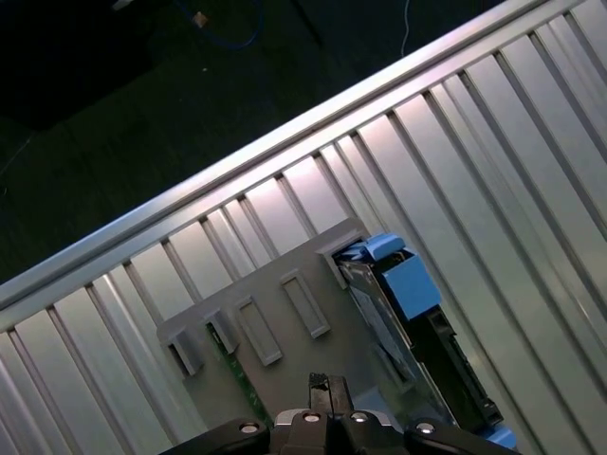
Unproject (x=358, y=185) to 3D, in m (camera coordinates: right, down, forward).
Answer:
(0.049, -0.043, 0.344)

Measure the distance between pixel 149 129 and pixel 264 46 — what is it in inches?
18.20

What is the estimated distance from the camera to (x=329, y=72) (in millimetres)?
1229

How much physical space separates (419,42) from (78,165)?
1192 mm

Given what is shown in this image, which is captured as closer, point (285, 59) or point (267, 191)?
point (267, 191)

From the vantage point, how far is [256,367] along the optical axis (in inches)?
12.72

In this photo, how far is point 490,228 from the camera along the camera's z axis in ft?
1.126

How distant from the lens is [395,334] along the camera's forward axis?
0.204m

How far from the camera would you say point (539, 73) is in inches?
13.79

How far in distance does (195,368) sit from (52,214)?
114.8 cm

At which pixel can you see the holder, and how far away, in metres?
(275,313), 0.325 metres

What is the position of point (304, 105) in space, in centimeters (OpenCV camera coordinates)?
(0.3, -41.3, 122.1)

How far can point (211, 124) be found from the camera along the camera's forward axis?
1212mm

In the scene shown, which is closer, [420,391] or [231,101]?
[420,391]

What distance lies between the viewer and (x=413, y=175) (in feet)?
1.129

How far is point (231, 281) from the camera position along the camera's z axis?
1.099 ft

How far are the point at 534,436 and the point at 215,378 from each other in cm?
29.1

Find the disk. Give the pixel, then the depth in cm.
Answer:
[398,293], 18.3 cm
